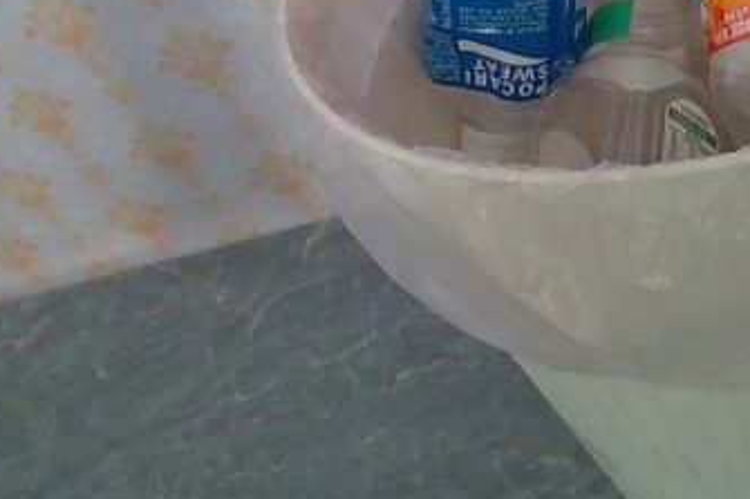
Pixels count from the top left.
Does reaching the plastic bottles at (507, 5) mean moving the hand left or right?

Right, no doubt.

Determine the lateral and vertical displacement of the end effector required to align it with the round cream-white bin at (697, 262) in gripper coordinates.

Move 67 millimetres right and 29 millimetres down.

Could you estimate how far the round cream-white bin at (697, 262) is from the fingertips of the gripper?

It measures 110 millimetres.

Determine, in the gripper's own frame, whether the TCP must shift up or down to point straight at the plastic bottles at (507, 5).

Go down.

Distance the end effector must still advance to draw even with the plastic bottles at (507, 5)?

The plastic bottles at (507, 5) are 252 millimetres ahead.

